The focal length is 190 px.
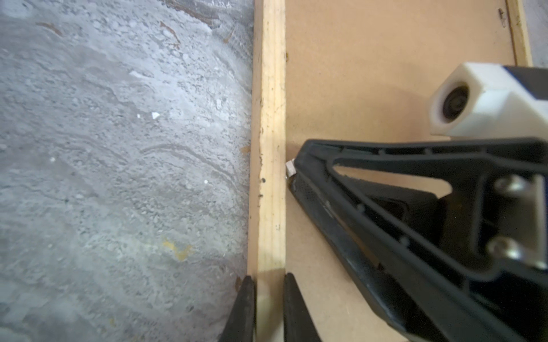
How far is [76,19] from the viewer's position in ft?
0.312

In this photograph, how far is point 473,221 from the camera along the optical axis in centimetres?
6.2

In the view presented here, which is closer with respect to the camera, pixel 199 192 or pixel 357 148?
pixel 357 148

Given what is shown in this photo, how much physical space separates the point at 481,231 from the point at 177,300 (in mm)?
126

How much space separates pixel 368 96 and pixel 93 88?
0.167 m

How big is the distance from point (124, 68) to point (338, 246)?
13.9 centimetres

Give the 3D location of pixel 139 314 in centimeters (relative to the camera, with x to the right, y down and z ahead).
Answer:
(-6.0, 6.0, 9.0)

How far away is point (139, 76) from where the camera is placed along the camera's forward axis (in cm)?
10.2

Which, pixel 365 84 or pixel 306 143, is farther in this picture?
pixel 365 84

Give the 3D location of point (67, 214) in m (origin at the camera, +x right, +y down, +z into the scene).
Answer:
(-0.089, 0.015, 0.085)

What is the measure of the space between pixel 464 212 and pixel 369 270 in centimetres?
4.4

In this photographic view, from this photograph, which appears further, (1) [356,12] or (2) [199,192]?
(1) [356,12]

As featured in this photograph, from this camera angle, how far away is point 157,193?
0.098 m

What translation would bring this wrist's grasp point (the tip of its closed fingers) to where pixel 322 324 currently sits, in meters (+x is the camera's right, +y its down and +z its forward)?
(0.033, 0.031, 0.020)

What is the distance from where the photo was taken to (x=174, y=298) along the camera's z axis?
3.75 inches

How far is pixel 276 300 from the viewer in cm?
7.6

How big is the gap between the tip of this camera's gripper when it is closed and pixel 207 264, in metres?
0.033

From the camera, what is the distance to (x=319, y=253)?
0.389 ft

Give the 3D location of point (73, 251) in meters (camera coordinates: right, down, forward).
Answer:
(-0.086, 0.031, 0.085)

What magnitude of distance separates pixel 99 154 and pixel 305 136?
0.110m

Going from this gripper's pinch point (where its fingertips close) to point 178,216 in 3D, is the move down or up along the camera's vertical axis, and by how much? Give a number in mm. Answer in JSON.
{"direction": "up", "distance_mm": 32}

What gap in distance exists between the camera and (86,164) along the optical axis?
0.090 m

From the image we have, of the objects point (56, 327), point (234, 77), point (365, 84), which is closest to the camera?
point (56, 327)

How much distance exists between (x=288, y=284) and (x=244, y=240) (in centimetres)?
3.7

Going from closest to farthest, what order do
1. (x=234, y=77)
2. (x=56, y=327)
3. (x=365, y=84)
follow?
(x=56, y=327) → (x=234, y=77) → (x=365, y=84)

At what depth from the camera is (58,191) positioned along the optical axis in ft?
0.280

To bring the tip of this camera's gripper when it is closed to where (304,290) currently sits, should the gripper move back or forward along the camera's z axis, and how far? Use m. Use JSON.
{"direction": "forward", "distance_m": 0.019}
